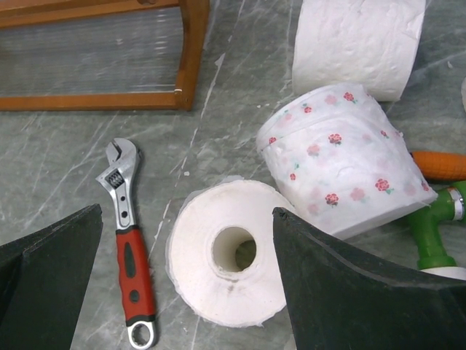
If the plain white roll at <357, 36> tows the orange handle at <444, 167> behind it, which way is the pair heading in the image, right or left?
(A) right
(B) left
B
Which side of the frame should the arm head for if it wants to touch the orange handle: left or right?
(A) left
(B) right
B
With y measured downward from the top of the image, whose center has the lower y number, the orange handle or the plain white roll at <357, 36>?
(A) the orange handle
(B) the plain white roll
B
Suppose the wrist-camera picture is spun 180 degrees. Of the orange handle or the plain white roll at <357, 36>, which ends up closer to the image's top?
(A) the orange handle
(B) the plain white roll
A
